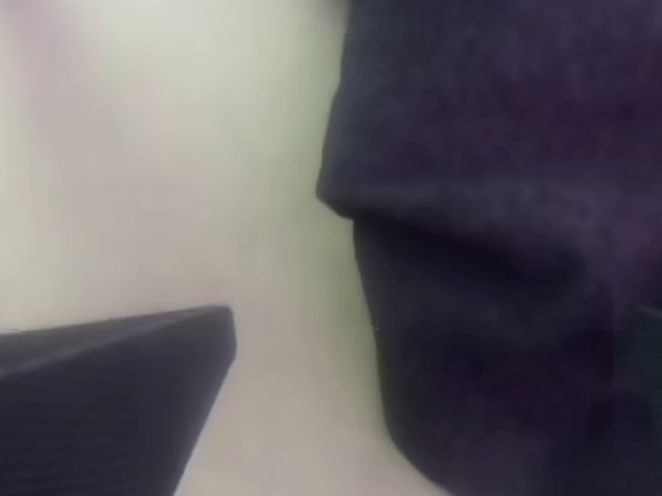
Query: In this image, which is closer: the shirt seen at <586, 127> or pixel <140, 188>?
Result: The shirt seen at <586, 127>.
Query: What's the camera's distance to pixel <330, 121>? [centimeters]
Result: 13.3 cm.
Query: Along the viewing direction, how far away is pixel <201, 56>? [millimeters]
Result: 148 mm.
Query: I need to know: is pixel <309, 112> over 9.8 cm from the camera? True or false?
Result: True.
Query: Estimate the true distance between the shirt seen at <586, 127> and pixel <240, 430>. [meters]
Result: 0.103 m.
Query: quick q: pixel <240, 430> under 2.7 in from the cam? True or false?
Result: False.
